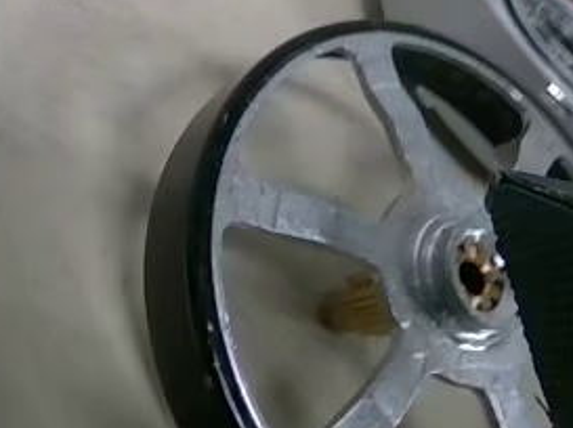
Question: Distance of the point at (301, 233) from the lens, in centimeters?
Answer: Around 11.7 cm.

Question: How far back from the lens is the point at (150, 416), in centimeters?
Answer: Around 11.4 cm.

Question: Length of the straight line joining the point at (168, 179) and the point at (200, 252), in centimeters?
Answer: Around 1.6 cm.

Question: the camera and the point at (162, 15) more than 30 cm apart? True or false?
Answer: False.

